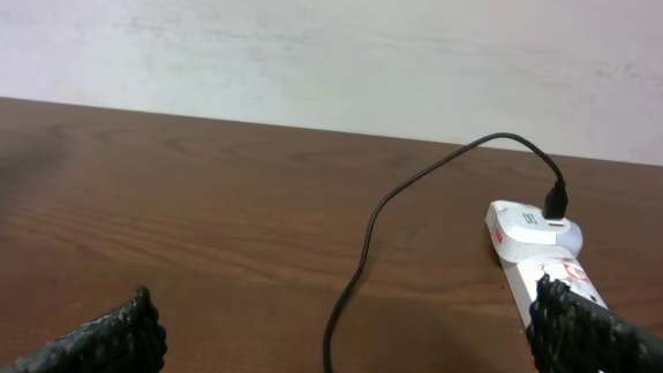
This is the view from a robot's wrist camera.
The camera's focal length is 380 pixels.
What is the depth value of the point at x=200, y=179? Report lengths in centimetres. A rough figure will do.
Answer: The point at x=200, y=179 sits about 47cm away.
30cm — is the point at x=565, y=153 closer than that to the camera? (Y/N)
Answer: N
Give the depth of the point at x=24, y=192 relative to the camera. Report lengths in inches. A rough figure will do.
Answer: The point at x=24, y=192 sits about 17in away.
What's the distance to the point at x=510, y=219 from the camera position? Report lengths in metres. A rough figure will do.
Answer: The point at x=510, y=219 sits about 0.33m away.
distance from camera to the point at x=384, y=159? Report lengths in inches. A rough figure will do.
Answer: 21in, roughly.
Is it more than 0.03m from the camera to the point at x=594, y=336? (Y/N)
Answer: Y
